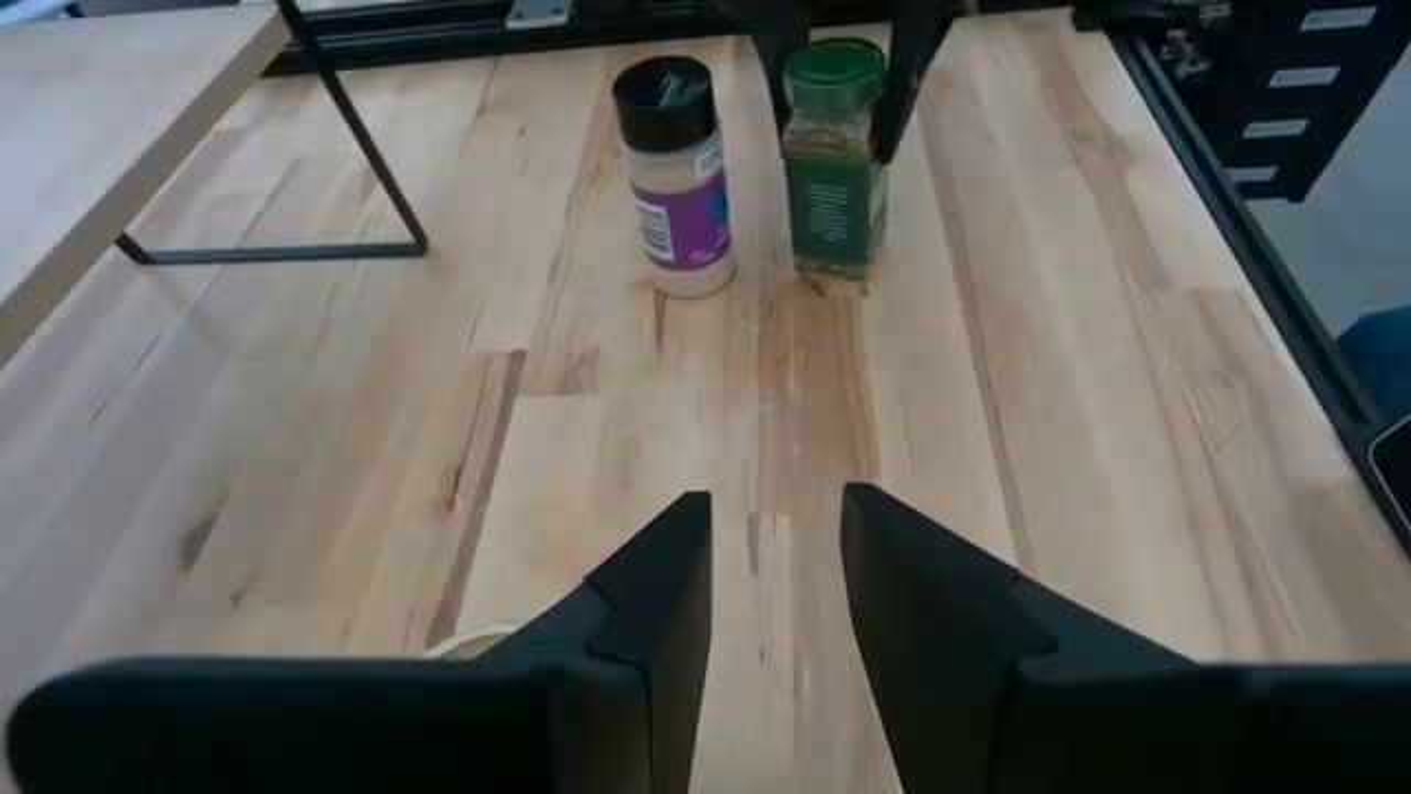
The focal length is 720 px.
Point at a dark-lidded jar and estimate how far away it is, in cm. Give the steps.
Pixel: (671, 179)
Endpoints: (657, 58), (700, 297)
Size in pixels = sqrt((700 - 657)^2 + (297 - 58)^2) = 243 px
Physical size ≈ 11.7 cm
Distance from the camera = focal length * physical size / size in pixels = 720 * 11.7 / 243 = 34.7 cm
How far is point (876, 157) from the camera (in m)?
0.333
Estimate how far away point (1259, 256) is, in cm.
35.9
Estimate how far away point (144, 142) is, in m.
0.255
